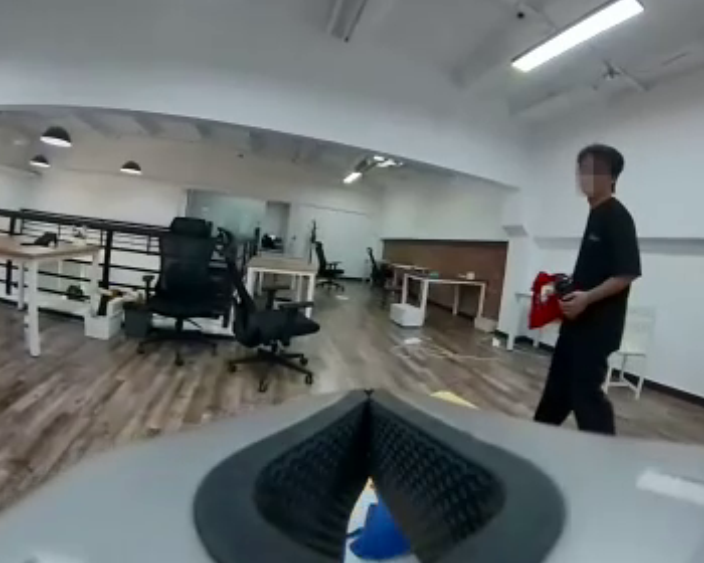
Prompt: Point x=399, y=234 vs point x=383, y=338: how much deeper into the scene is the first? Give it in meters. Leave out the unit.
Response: 2.92

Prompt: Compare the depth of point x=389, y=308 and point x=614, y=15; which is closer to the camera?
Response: point x=614, y=15

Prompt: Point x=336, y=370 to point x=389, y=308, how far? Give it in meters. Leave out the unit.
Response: 3.09

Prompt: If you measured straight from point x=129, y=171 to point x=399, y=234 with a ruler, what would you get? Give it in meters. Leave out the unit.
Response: 5.70

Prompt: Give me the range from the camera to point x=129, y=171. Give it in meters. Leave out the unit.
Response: 4.84

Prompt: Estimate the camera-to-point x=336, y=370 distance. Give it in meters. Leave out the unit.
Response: 2.66

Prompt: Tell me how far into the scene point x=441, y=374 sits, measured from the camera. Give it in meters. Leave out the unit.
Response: 2.76

